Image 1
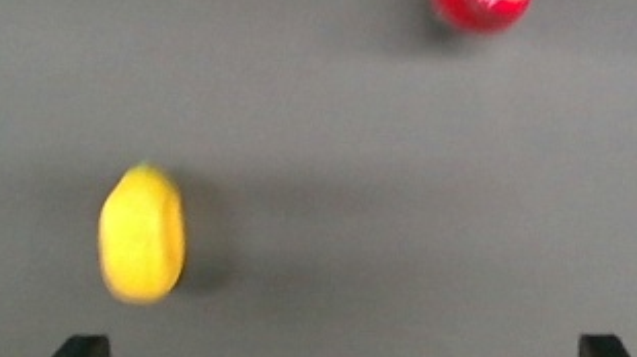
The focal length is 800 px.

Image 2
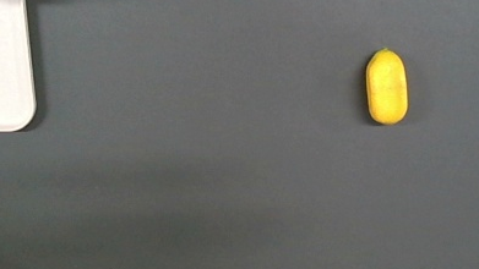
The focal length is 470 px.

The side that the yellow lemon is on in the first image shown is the left.
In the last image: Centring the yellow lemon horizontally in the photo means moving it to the left.
